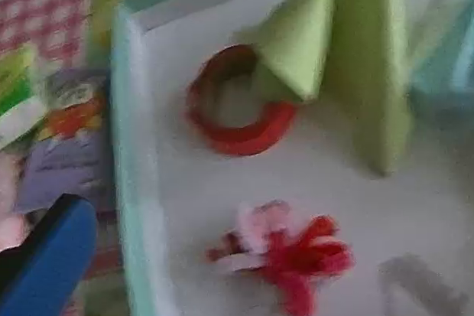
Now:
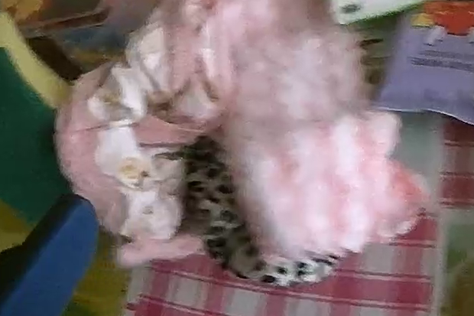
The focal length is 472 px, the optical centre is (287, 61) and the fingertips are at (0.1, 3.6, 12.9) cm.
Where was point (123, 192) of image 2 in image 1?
out of view
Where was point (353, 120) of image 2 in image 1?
out of view
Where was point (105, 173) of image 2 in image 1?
out of view
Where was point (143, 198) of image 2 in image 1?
out of view
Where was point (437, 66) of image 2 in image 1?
[52, 170]
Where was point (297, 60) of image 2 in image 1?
out of view
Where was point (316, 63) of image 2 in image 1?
out of view
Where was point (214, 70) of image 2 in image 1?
out of view
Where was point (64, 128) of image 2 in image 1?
out of view
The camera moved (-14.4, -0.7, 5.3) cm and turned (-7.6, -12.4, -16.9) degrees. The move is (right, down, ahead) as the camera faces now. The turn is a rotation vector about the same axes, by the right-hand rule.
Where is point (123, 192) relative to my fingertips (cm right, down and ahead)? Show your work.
Same point in image 1: out of view, so can't triangulate
Depth ≈ 15.7 cm
Right of the camera ≈ -5.9 cm
Down from the camera ≈ 4.7 cm
Offset = (right, down, depth) - fingertips = (-5.9, 4.7, 15.7) - (0.1, 3.6, 12.9) = (-6.0, 1.1, 2.8) cm
Between the fingers? no
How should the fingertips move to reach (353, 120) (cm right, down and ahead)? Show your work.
Same point in image 1: out of view, so can't triangulate
Depth ≈ 16.7 cm
Right of the camera = (x - centre x) × depth / focal length = (353 - 287) × 16.7 / 472 = 2.3 cm
Down from the camera = (y - centre y) × depth / focal length = (120 - 61) × 16.7 / 472 = 2.1 cm
Offset = (right, down, depth) - fingertips = (2.3, 2.1, 16.7) - (0.1, 3.6, 12.9) = (2.2, -1.5, 3.8) cm
Between the fingers? no
